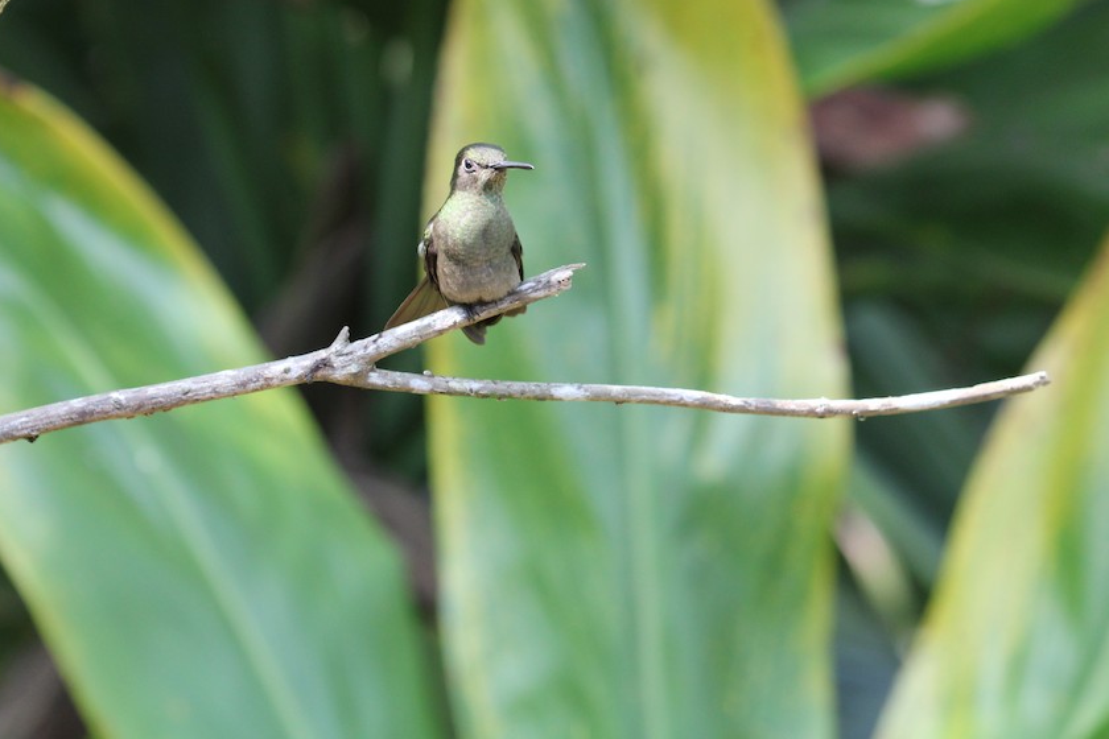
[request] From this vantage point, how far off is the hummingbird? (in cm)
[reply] Looks like 79.7 centimetres.
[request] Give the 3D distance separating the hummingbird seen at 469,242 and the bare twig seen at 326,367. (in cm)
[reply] Estimated: 10.4 centimetres.
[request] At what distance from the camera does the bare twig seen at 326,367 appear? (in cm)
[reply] It's 71.3 centimetres away.
